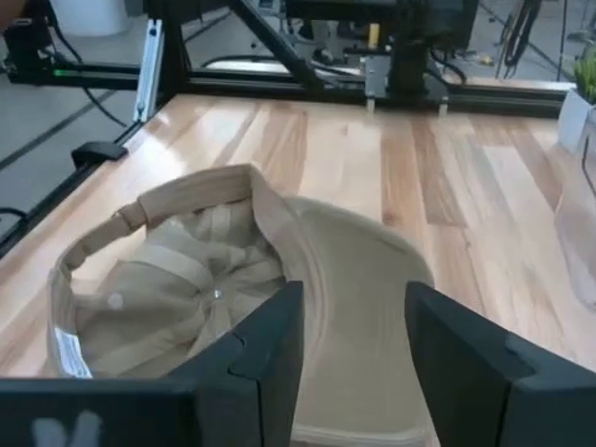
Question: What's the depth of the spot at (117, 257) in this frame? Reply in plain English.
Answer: The estimated depth of the spot at (117, 257) from the camera is 34.5 cm.

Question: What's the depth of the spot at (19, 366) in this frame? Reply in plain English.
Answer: The estimated depth of the spot at (19, 366) from the camera is 26.4 cm.

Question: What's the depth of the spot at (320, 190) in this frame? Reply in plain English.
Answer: The estimated depth of the spot at (320, 190) from the camera is 42.8 cm.

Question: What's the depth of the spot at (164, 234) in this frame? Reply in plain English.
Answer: The estimated depth of the spot at (164, 234) from the camera is 28.8 cm.

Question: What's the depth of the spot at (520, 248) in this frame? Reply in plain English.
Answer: The estimated depth of the spot at (520, 248) from the camera is 35.3 cm.

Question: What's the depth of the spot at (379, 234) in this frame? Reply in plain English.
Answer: The estimated depth of the spot at (379, 234) from the camera is 28.2 cm.

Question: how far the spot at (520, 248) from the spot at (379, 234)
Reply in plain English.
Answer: The real-world distance between the spot at (520, 248) and the spot at (379, 234) is approximately 16.1 cm.

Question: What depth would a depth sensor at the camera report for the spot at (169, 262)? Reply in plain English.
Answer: The range from the camera to the spot at (169, 262) is 26.8 cm.

